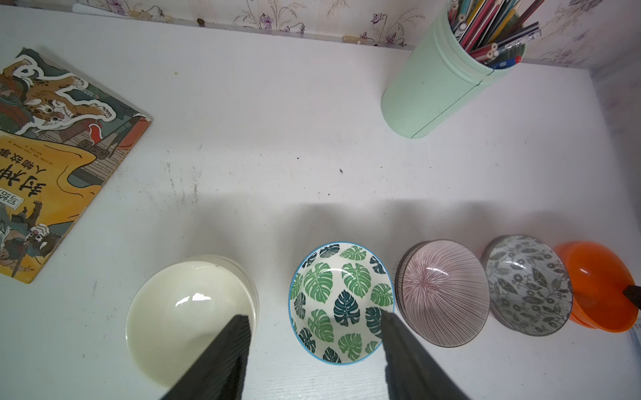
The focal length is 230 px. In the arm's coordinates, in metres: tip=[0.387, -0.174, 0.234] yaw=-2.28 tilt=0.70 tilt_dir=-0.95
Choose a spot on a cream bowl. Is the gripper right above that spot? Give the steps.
Cream bowl: at (191, 318)
Where the gripper would land: (284, 271)
Gap right in the picture ~ -0.102 m
Gap up in the picture ~ -0.041 m
Picture right, in the arm's axes = (cos(yaw), sin(yaw)) = (cos(-2.28), sin(-2.28)) = (-0.651, -0.759)
Picture up, in the arm's axes = (-sin(yaw), cos(yaw)) = (0.759, -0.651)
Move = gap right * picture right + gap up * picture up = -0.102 * (-0.651, -0.759) + (-0.041) * (0.759, -0.651) = (0.035, 0.104) m
New position = tip + move = (0.387, -0.174) + (0.035, 0.104) = (0.422, -0.070) m
Length of the move = sqrt(0.035**2 + 0.104**2) = 0.110 m
Lined up (within 0.02 m)? 0.110 >= 0.02, so no
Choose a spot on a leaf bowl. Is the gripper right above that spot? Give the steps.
Leaf bowl: at (341, 301)
Where the gripper would land: (284, 271)
Gap right in the picture ~ 0.073 m
Gap up in the picture ~ -0.035 m
Picture right, in the arm's axes = (cos(yaw), sin(yaw)) = (cos(-2.28), sin(-2.28)) = (-0.651, -0.759)
Picture up, in the arm's axes = (-sin(yaw), cos(yaw)) = (0.759, -0.651)
Move = gap right * picture right + gap up * picture up = 0.073 * (-0.651, -0.759) + (-0.035) * (0.759, -0.651) = (-0.074, -0.033) m
New position = tip + move = (0.387, -0.174) + (-0.074, -0.033) = (0.313, -0.207) m
Length of the move = sqrt((-0.074)**2 + (-0.033)**2) = 0.081 m
Lined up (within 0.02 m)? 0.081 >= 0.02, so no
